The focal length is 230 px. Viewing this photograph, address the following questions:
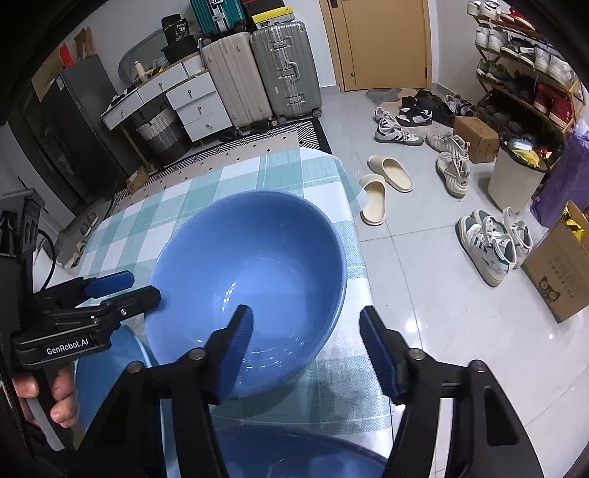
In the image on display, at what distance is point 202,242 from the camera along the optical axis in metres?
0.221

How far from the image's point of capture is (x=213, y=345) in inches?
3.24

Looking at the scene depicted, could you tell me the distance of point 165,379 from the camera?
62 millimetres

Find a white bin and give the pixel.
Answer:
(515, 177)

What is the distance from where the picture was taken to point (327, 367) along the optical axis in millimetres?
203

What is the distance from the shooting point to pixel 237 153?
1.431 m

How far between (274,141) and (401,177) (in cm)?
89.6

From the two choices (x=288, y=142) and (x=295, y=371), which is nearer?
(x=295, y=371)

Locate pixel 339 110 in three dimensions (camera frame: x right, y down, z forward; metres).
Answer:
(0.277, -1.130, 1.525)

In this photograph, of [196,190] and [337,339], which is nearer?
[337,339]

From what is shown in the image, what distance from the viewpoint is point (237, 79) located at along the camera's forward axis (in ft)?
3.907

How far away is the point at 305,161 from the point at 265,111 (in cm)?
142.4

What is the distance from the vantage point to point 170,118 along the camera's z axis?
141.2cm

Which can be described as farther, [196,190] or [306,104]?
[306,104]

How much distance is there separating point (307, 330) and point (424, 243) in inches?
30.50

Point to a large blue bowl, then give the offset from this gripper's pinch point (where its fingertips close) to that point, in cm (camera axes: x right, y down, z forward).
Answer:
[258,257], offset (-5.0, -3.1, 10.5)

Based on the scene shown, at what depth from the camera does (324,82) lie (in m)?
1.745

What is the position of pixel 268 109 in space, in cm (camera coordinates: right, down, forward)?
(-26.9, -108.2, 143.9)

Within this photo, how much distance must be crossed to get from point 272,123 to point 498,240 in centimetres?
162.6
